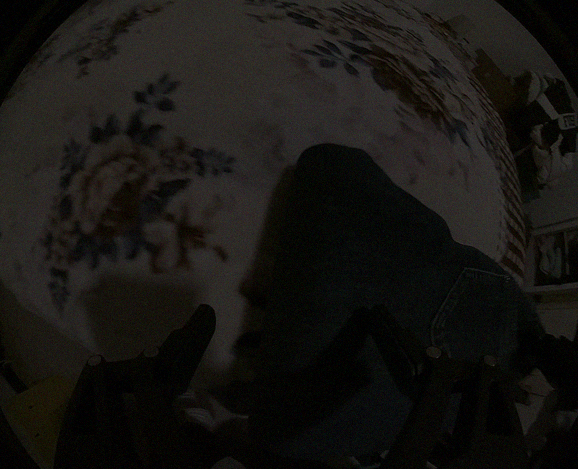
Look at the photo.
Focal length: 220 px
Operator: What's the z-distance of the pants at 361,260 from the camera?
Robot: Around 137mm
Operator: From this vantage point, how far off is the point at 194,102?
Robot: Around 154mm
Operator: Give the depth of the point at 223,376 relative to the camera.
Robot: Around 151mm
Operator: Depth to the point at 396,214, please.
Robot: Around 151mm
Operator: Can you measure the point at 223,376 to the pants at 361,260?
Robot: Around 139mm
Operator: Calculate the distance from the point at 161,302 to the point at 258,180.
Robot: Around 123mm
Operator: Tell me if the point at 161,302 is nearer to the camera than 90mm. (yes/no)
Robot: No
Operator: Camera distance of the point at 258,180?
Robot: Around 170mm
